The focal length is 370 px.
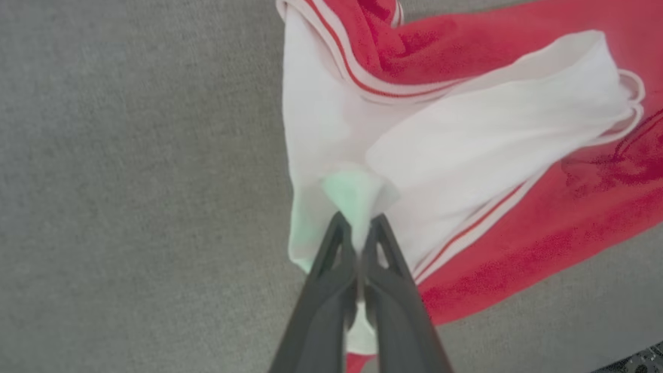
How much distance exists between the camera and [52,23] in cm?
20.3

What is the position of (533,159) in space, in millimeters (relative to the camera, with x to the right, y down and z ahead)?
(113, -15, 197)

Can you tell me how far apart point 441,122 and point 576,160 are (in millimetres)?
103

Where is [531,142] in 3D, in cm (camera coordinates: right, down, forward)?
(11.2, -2.4, 19.7)

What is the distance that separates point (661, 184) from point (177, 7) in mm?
318

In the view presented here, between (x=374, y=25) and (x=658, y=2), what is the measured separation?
0.681 ft

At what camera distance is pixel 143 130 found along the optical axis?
20.5 centimetres

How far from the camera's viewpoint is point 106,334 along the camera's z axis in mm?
213

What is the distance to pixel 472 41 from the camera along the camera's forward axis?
198mm

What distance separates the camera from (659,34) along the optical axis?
8.61 inches

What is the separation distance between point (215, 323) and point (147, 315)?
0.036m

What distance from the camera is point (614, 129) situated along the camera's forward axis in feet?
0.694

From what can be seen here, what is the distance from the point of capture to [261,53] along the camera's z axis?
0.675 ft

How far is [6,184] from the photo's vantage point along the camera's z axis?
0.205 metres

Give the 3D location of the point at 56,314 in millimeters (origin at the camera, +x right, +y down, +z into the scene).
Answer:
(-147, 68, 211)

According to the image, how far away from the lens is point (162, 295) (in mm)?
211

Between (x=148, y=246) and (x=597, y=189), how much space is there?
265 mm

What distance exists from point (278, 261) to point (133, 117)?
110 millimetres
